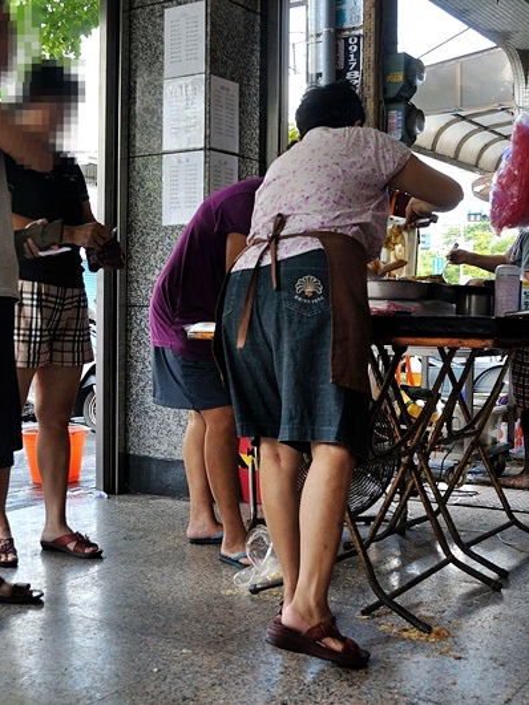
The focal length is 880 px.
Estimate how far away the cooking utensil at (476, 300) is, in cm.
360.4
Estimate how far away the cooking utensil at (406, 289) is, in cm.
320.3
